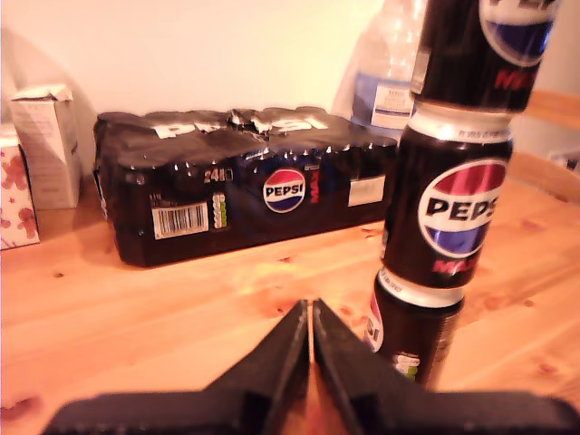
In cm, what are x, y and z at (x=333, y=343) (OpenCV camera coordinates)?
(0.9, 2.9, 9.9)

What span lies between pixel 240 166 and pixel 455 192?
0.292m

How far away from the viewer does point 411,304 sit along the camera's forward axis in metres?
0.281

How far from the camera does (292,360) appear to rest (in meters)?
0.094

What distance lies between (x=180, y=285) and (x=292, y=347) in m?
0.373

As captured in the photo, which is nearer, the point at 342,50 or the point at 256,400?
the point at 256,400

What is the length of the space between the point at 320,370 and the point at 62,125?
55.7 centimetres

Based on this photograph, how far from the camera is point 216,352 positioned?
367mm

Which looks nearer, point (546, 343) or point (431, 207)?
point (431, 207)

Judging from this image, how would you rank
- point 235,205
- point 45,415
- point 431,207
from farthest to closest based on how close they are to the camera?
point 235,205 → point 45,415 → point 431,207

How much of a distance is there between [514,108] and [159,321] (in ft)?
1.121

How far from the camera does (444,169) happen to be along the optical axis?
0.759 feet

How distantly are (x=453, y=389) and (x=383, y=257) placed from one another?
0.150 metres

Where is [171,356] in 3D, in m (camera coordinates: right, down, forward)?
(-0.108, 0.117, 0.358)

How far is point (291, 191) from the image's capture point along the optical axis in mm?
521

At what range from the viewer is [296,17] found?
726mm

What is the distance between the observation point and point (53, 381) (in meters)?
0.326

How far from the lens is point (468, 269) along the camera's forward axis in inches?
10.46

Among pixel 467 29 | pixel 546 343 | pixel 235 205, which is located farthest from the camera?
pixel 235 205

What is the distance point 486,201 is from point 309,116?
48.4 centimetres

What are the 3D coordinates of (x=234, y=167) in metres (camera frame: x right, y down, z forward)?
(-0.072, -0.064, 0.474)

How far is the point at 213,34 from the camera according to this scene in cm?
67.1

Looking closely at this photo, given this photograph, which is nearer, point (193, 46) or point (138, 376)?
point (138, 376)
